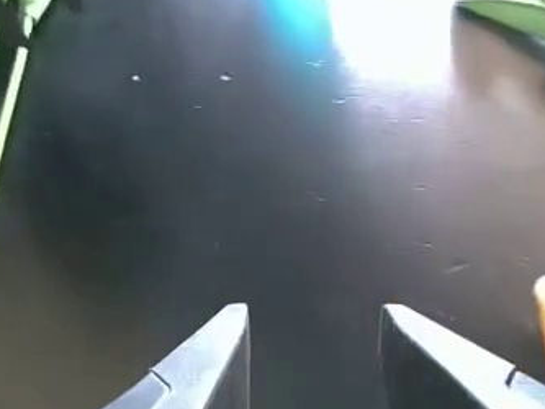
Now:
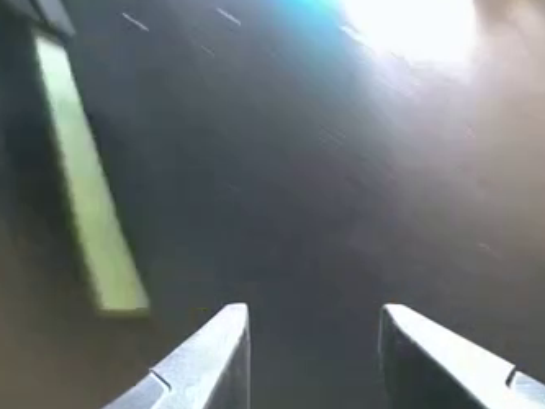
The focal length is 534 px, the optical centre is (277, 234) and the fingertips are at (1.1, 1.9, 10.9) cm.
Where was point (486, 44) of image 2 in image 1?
[464, 114]
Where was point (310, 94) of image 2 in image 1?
[296, 149]
